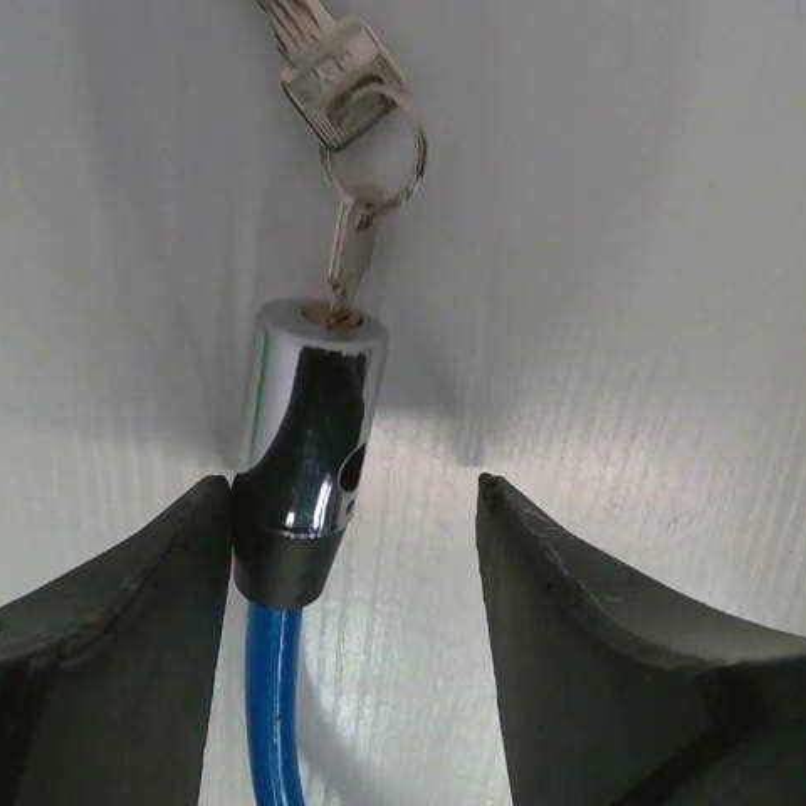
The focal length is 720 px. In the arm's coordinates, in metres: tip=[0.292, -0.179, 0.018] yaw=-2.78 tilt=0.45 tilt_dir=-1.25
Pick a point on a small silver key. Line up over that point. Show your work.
Small silver key: pixel (336, 57)
Going straight down, the gripper lands at: (355, 491)
Gap right in the image ≈ -0.002 m
Gap up in the image ≈ 0.081 m
Image right, in the arm's axes = (cos(yaw), sin(yaw)) = (cos(-2.78), sin(-2.78)) = (-0.935, -0.354)
Image up, in the arm's axes = (-sin(yaw), cos(yaw)) = (0.354, -0.935)
Move = gap right × image right + gap up × image up = -0.002 × (-0.935, -0.354) + 0.081 × (0.354, -0.935) = (0.031, -0.075) m
New position = tip + move = (0.292, -0.179) + (0.031, -0.075) = (0.323, -0.254) m
Distance to move = √(0.031² + (-0.075)²) = 0.081 m
Lined up to begin with (within 0.02 m)? 0.081 ≥ 0.02, so no
